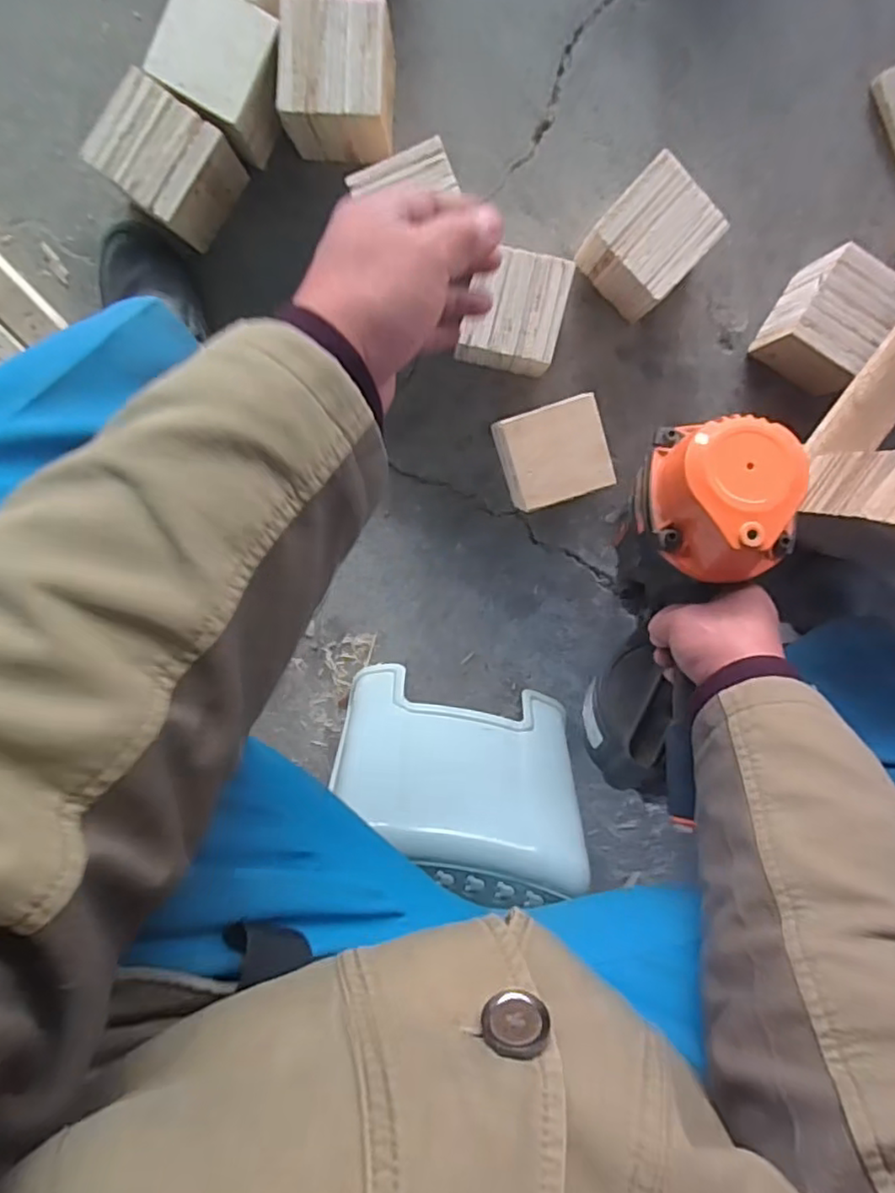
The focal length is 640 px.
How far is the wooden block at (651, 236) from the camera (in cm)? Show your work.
Edge pixels: (700, 186), (599, 295)
True span ≈ 14.5 cm
Span in the image = √((700 - 599)² + (295 - 186)²) = 149 px
Depth = focal length × true span / span in the image = 640 × 14.5 / 149 = 62.3 cm
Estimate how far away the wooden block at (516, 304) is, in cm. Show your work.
Edge pixels: (531, 251), (501, 371)
True span ≈ 12.3 cm
Span in the image = √((531 - 501)² + (371 - 251)²) = 124 px
Depth = focal length × true span / span in the image = 640 × 12.3 / 124 = 63.5 cm
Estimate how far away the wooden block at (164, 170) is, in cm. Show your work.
Edge pixels: (101, 112), (232, 210)
True span ≈ 15.8 cm
Span in the image = √((232 - 101)² + (210 - 112)²) = 164 px
Depth = focal length × true span / span in the image = 640 × 15.8 / 164 = 61.7 cm
